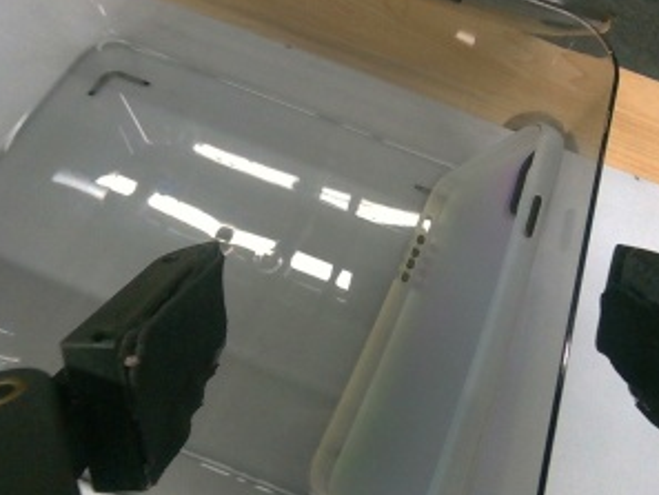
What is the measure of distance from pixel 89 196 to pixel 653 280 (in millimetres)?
219

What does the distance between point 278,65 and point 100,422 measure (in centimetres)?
22.3

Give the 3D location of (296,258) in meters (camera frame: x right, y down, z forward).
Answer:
(-0.014, 0.005, 0.216)

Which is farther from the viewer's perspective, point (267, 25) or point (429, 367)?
point (267, 25)

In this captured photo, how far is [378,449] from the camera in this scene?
0.188m

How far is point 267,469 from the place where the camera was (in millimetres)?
184

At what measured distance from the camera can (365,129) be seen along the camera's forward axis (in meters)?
0.244

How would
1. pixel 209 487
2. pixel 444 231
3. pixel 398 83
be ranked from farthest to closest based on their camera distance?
pixel 398 83
pixel 444 231
pixel 209 487

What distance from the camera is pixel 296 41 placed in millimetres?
262

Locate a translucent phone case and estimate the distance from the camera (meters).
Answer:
[449, 358], 0.202 meters

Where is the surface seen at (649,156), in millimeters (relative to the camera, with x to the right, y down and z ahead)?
(190, -54, 272)

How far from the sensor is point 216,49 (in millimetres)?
257

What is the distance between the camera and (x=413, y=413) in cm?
19.3

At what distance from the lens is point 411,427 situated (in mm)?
191

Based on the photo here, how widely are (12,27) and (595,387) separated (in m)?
0.330

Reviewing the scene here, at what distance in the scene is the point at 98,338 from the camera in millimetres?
65

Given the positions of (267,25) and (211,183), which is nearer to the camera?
(211,183)

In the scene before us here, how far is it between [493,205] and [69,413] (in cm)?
20.1
